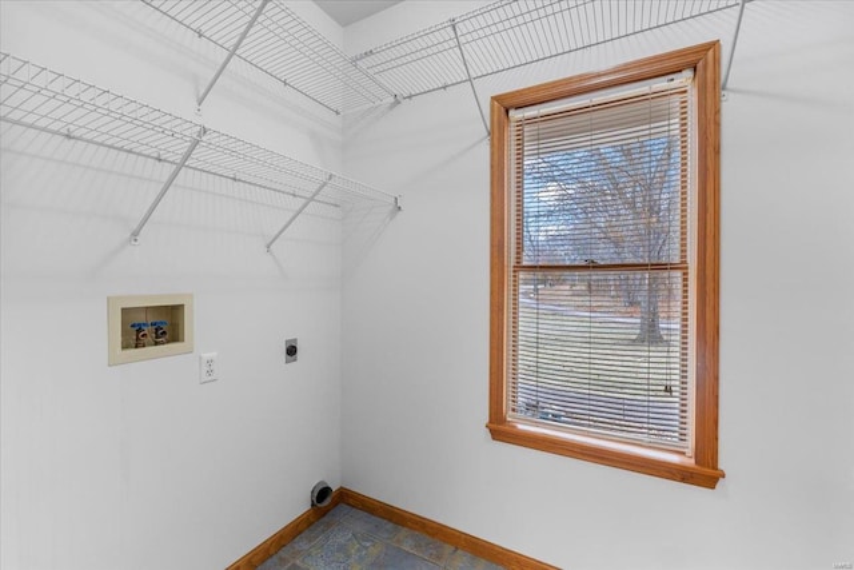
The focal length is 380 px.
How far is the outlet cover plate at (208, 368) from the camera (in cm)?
149.5
